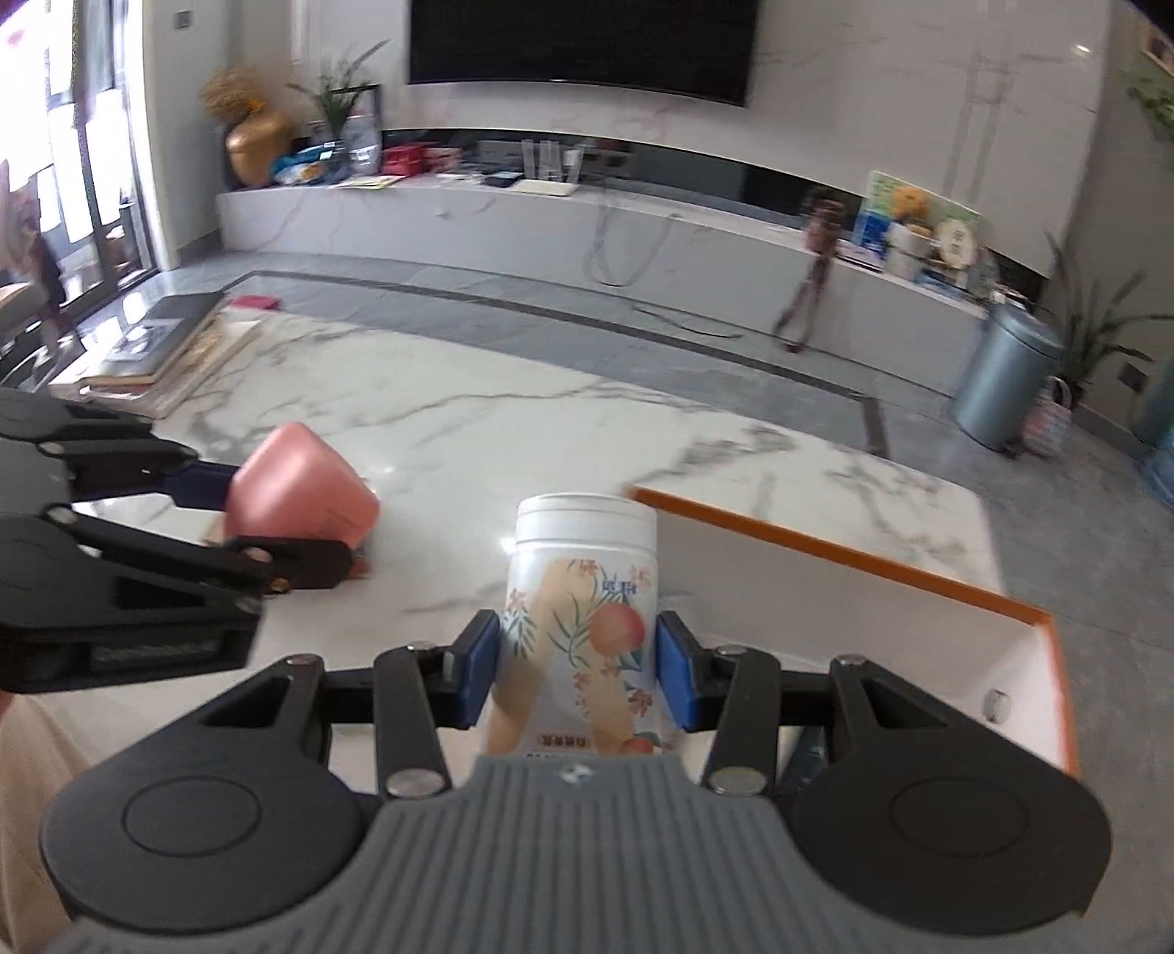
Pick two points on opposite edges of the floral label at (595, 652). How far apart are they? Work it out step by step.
Real size ≈ 3.8 cm
Edge pixels: (502, 652), (654, 652)
Size in pixels = 654 - 502 = 152 px
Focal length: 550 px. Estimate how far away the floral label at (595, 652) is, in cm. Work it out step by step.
Distance from the camera = focal length × real size / size in pixels = 550 × 3.8 / 152 = 13.8 cm
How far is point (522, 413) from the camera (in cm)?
54.7
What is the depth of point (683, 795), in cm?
5.2
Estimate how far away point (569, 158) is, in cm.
162.5
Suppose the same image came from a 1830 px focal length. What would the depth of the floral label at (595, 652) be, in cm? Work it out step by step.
Distance from the camera = focal length × real size / size in pixels = 1830 × 3.8 / 152 = 45.8 cm
